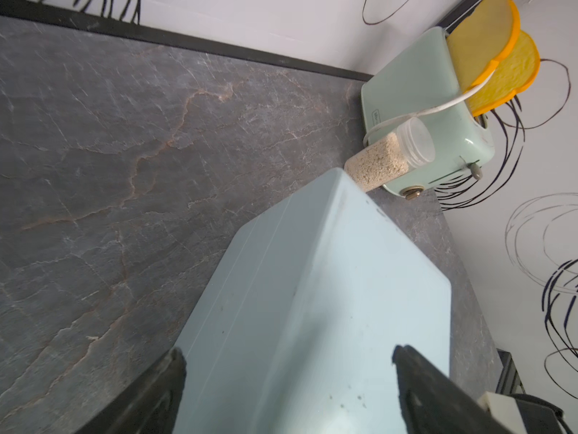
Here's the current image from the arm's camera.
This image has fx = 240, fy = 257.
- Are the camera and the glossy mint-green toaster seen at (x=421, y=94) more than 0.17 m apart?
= Yep
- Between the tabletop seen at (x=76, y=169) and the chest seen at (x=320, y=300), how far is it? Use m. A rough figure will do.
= 0.23
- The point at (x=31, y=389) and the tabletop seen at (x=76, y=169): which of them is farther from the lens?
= tabletop seen at (x=76, y=169)
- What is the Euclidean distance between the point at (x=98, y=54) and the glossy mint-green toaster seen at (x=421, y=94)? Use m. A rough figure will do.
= 0.42
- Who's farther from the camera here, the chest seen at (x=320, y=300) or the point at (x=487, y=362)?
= point at (x=487, y=362)
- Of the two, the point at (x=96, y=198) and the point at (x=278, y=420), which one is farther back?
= point at (x=96, y=198)
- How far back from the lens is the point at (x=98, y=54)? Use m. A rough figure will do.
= 0.24
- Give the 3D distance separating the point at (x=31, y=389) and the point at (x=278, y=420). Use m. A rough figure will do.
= 0.19
